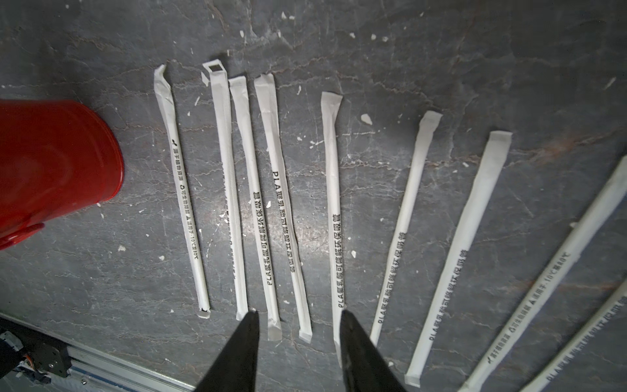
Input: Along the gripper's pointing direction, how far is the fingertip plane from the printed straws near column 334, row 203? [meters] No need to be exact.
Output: 0.09 meters
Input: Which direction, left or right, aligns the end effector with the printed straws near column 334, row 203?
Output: right
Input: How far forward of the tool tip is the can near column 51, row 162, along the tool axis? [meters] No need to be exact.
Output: 0.09 meters
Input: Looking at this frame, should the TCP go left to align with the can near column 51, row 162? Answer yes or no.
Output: yes
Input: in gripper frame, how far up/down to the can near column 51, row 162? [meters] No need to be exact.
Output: 0.04 meters up
